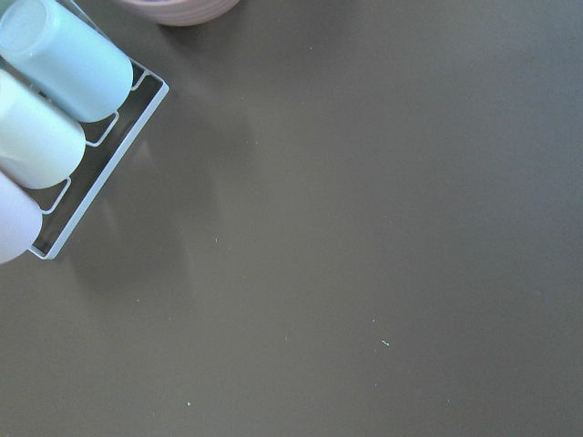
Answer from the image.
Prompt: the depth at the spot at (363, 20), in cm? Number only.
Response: 45.8

